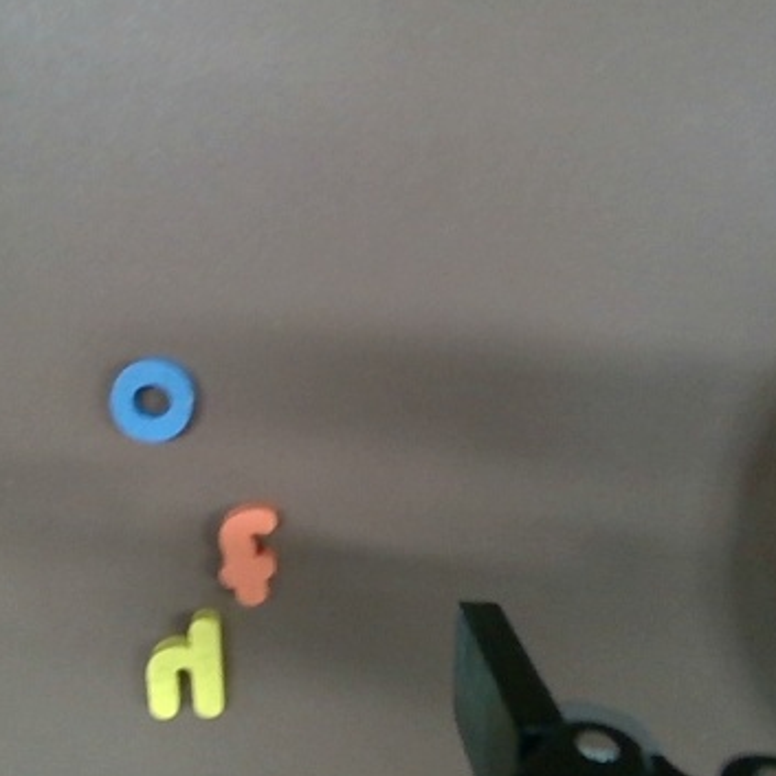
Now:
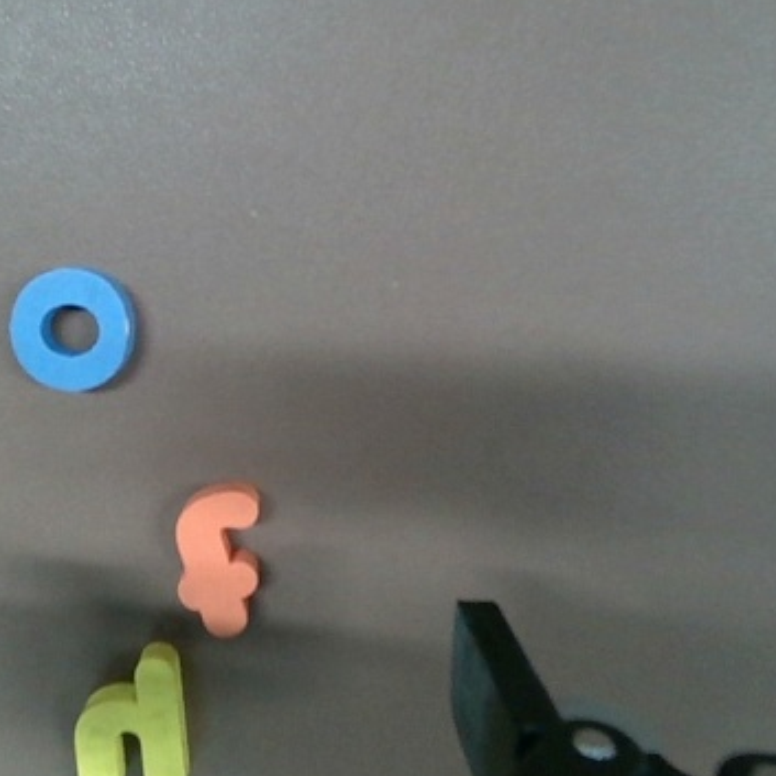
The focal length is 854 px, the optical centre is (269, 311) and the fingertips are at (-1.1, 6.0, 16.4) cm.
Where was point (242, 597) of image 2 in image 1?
[265, 579]
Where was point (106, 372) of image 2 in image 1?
[175, 429]
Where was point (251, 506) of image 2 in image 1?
[271, 519]
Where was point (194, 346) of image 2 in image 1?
[236, 410]
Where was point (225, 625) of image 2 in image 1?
[252, 597]
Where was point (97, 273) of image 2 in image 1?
[172, 362]
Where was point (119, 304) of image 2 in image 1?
[186, 383]
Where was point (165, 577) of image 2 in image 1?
[212, 565]
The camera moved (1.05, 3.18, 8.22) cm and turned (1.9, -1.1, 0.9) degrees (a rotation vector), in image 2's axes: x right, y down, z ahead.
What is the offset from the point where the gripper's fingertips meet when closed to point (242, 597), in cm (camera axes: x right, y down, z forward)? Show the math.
Same point in image 1: (265, 579)
Lens distortion: small
Corrected for the turn = (265, 579) rotated by (-1.9, 1.1, -0.9) degrees = (286, 610)
Shift in x = 286 - 242 = 44 px
Pixels from centre = 286 - 269 = 17 px
Depth = (focal length * move right - pixels from centre * move ahead) / shift = (854 * 1.05 - 17 * 8.22) / 44 = (896.7 - 139.74) / 44 = 756.96 / 44 = 17.2 cm
Right of the camera = (x - centre x) * depth / focal length = (242 - 269) * 17.2 / 854 = -0.5 cm
Down from the camera = (y - centre y) * depth / focal length = (597 - 311) * 17.2 / 854 = 5.8 cm
From the fingertips = (right, down, depth) - fingertips = (-0.5, 5.8, 17.2) - (-1.1, 6.0, 16.4) = (0.6, -0.2, 0.8) cm
Between the fingers? maybe
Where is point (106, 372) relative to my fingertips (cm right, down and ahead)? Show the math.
Same point in image 1: (175, 429)
Lens distortion: small
Corrected for the turn = (175, 429) rotated by (-1.9, 1.1, -0.9) degrees = (193, 459)
Shift in x = 193 - 106 = 87 px
Pixels from centre = 193 - 269 = -76 px
Depth = (focal length * move right - pixels from centre * move ahead) / shift = (854 * 1.05 - (-76) * 8.22) / 87 = (896.7 - (-624.72)) / 87 = 1521.42 / 87 = 17.5 cm
Right of the camera = (x - centre x) * depth / focal length = (106 - 269) * 17.5 / 854 = -3.3 cm
Down from the camera = (y - centre y) * depth / focal length = (372 - 311) * 17.5 / 854 = 1.2 cm
From the fingertips = (right, down, depth) - fingertips = (-3.3, 1.2, 17.5) - (-1.1, 6.0, 16.4) = (-2.2, -4.8, 1.1) cm
Between the fingers? no
